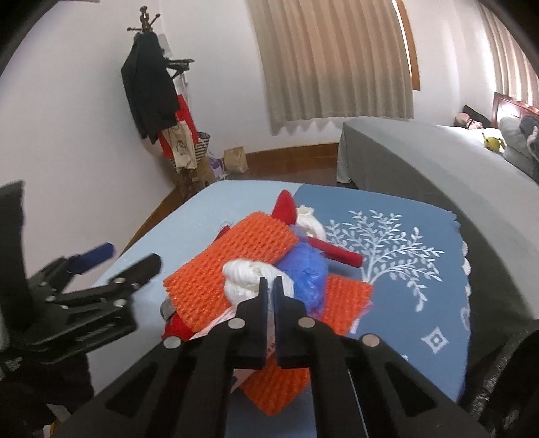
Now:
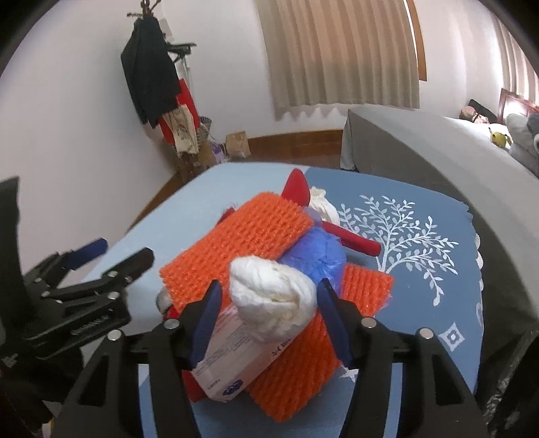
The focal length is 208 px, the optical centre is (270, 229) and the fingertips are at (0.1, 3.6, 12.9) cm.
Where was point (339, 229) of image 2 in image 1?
[324, 244]
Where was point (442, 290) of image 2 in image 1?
[425, 297]
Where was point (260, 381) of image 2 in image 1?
[253, 380]
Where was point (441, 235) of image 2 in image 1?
[427, 245]
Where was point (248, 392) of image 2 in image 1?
[242, 389]
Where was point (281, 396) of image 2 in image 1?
[271, 392]
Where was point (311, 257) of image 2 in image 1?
[296, 269]
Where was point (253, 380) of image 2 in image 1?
[246, 379]
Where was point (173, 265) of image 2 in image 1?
[176, 276]
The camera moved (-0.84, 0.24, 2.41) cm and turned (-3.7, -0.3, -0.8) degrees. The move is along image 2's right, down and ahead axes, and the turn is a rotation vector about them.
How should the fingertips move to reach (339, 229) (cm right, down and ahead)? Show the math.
Same point in image 1: (324, 244)
Lens distortion: too large to triangulate
Estimated depth ≈ 18.8 cm
Right of the camera ≈ 6.5 cm
Down from the camera ≈ 0.0 cm
From the fingertips = (right, down, depth) - fingertips = (6.5, 0.0, 18.8) - (0.1, 3.6, 12.9) = (6.4, -3.6, 5.9) cm
Between the fingers? no
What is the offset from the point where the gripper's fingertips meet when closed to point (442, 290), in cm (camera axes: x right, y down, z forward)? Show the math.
Same point in image 1: (425, 297)
Lens distortion: too large to triangulate
Estimated depth ≈ 16.2 cm
Right of the camera ≈ 18.9 cm
Down from the camera ≈ 6.7 cm
From the fingertips = (right, down, depth) - fingertips = (18.9, 6.7, 16.2) - (0.1, 3.6, 12.9) = (18.8, 3.1, 3.3) cm
Between the fingers? no
